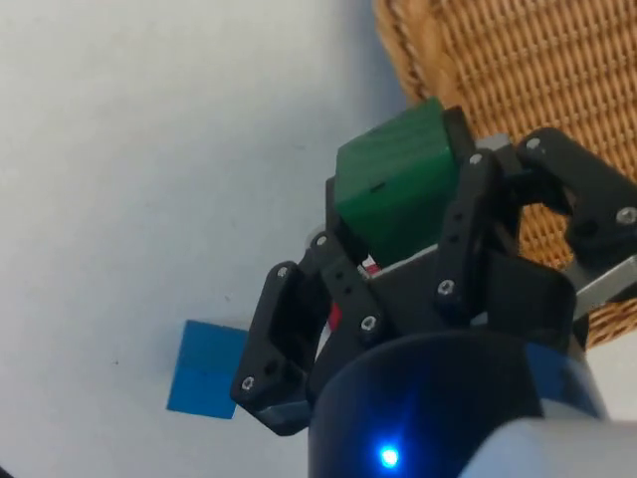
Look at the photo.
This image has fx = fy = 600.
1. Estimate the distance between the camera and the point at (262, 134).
37.9 centimetres.
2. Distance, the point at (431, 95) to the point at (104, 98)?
19.4 centimetres.
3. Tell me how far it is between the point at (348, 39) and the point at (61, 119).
17.9 centimetres.
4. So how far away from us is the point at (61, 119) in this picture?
36.9 centimetres.
